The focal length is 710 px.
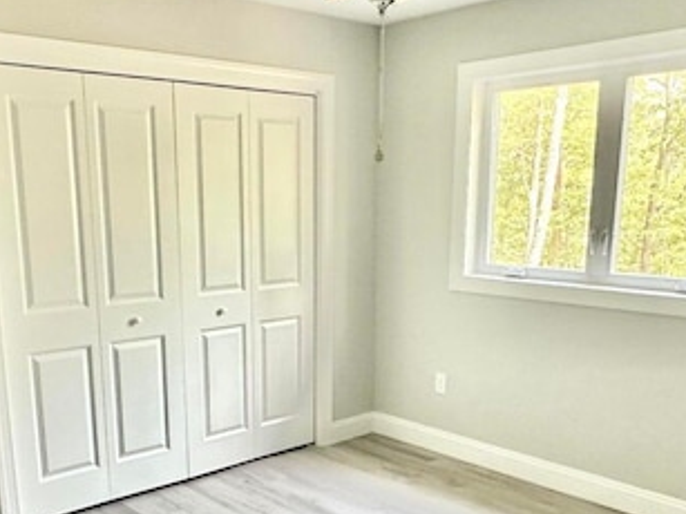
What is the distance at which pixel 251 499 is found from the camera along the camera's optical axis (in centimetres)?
338

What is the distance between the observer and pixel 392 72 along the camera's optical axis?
4.27 meters

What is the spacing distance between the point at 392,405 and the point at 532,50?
83.0 inches

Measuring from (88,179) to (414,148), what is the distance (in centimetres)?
186

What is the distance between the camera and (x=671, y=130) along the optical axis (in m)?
3.29

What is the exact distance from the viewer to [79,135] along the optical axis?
10.2 ft

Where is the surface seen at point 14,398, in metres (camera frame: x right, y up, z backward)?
(-1.42, -0.61, -2.93)

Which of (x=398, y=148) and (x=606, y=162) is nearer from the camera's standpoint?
(x=606, y=162)

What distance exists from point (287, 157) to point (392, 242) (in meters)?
0.84

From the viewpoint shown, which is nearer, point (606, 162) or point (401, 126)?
point (606, 162)

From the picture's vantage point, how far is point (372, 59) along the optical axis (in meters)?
4.28

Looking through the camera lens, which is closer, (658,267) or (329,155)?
(658,267)

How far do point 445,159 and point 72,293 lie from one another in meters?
2.10

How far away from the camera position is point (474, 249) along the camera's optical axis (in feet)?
13.1

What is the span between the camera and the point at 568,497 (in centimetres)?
348

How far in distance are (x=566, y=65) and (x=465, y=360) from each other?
155 cm

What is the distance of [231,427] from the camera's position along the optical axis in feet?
12.4

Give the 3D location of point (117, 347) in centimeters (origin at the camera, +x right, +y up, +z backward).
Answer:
(-107, -43, -327)

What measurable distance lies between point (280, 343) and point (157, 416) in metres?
0.85

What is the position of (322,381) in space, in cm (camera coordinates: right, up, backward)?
(-12, -75, -418)

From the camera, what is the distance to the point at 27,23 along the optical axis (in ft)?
9.70
